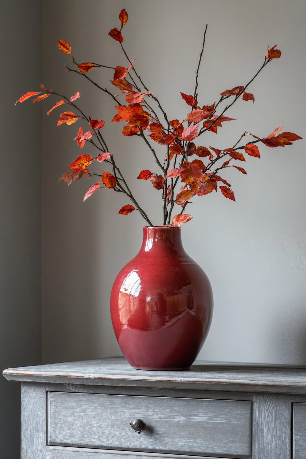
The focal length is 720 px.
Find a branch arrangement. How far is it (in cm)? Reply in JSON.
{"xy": [159, 132], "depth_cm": 151.0}
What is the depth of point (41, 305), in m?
2.011
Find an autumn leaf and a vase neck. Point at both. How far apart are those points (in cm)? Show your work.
Autumn leaf: pixel (72, 176), depth ≈ 155.3 cm
Vase neck: pixel (162, 239), depth ≈ 153.3 cm
Gap in the image plane ≈ 23.6 cm
Depth gap = 155.3 − 153.3 = 2.0 cm
Straight-line distance = √(gap in the image plane² + depth gap²) = √(23.6² + 2.0²) = 23.7 cm
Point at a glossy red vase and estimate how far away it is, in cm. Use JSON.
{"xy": [161, 304], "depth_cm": 145.9}
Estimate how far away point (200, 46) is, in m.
1.898
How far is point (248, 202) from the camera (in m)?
1.842
